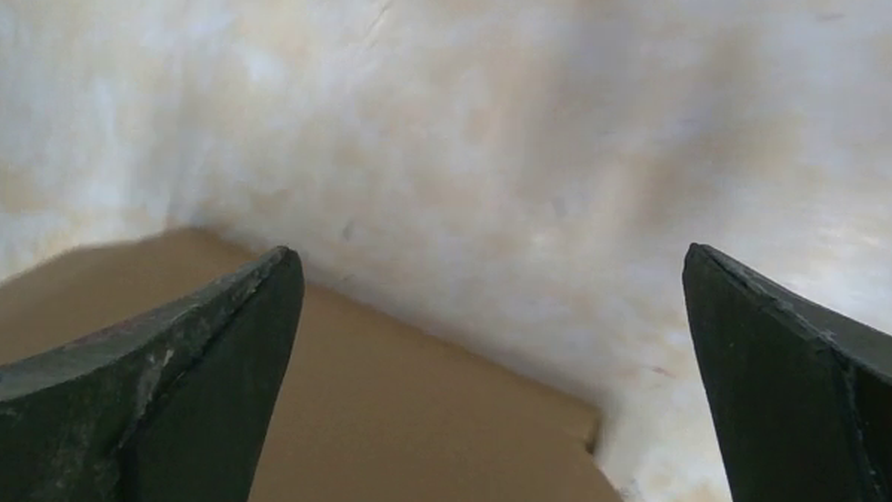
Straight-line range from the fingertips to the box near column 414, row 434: 10.0 centimeters.
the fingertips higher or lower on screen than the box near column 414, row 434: Higher.
